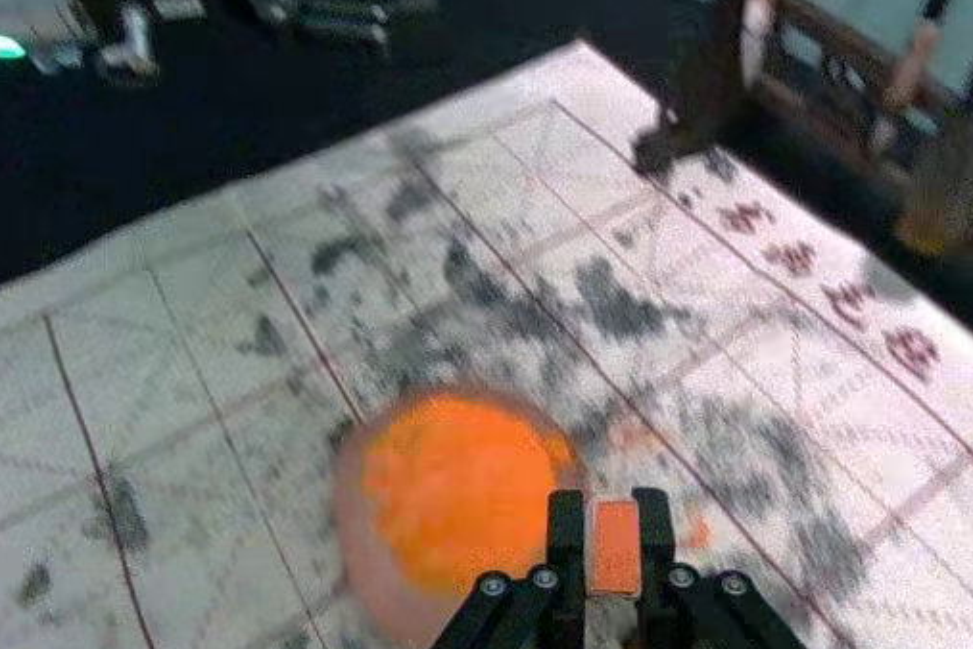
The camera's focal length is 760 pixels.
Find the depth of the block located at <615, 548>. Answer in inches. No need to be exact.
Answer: About 6 in
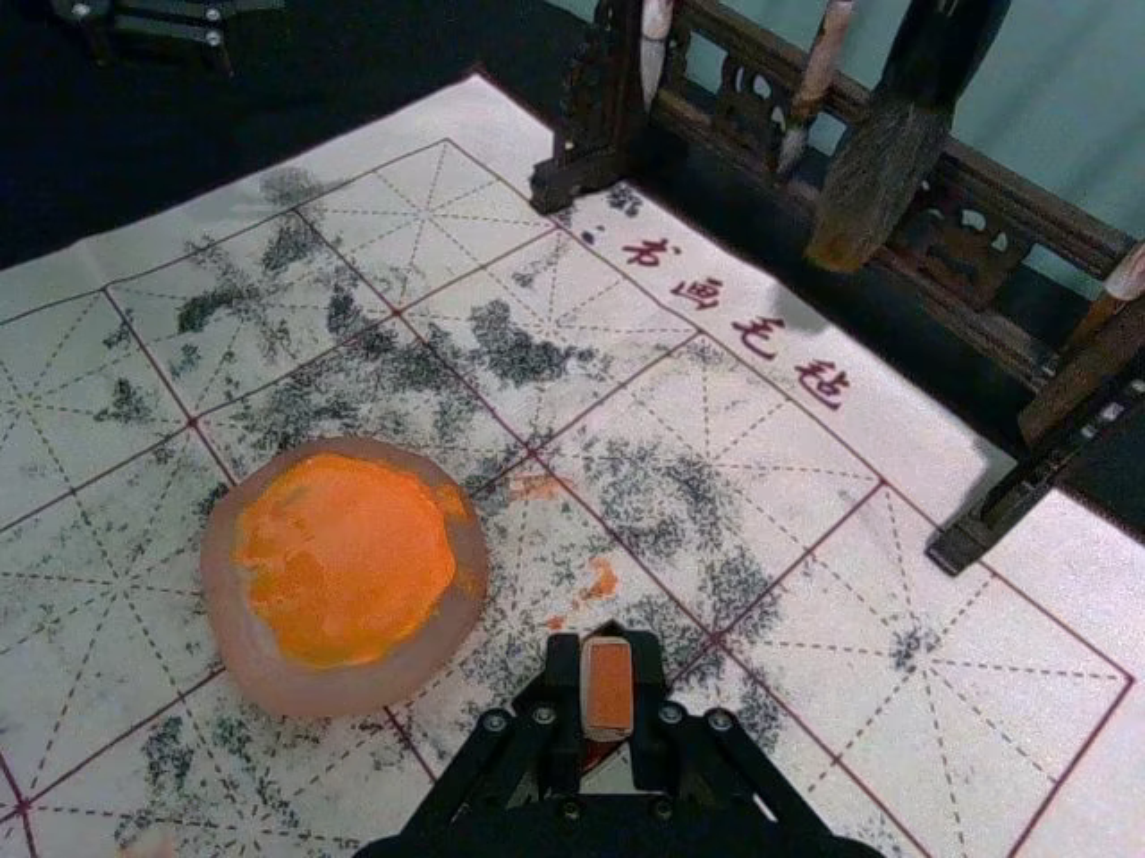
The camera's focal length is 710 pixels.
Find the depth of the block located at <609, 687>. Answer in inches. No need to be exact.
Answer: About 6 in
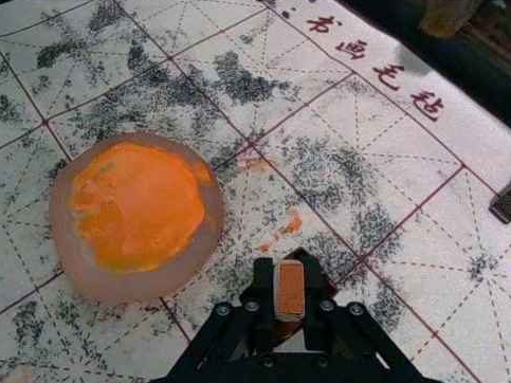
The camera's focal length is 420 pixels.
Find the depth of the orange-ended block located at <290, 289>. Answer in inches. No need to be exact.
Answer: About 6 in
